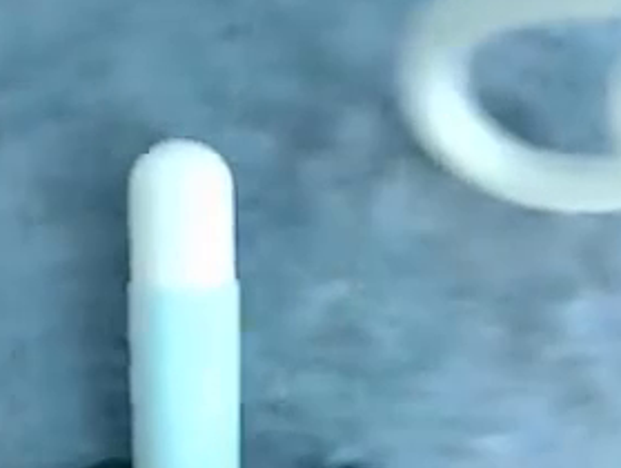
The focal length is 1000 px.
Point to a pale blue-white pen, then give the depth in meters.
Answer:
[185,344], 0.103 meters

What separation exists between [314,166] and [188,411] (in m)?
0.03

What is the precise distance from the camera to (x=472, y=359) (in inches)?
4.59

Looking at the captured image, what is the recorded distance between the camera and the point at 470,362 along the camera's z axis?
4.59 inches

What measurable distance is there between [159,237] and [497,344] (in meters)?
0.04

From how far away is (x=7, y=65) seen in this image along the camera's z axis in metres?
0.10

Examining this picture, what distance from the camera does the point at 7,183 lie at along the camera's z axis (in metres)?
0.11

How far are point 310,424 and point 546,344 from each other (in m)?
0.03

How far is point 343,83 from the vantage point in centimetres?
10.9

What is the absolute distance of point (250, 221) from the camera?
0.365ft

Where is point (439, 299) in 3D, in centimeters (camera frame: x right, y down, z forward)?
(1.4, 0.7, 11.5)

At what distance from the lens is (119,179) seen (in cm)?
10.9

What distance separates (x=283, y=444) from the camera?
117 mm

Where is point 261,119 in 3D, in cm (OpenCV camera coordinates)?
(-0.5, -1.2, 10.9)
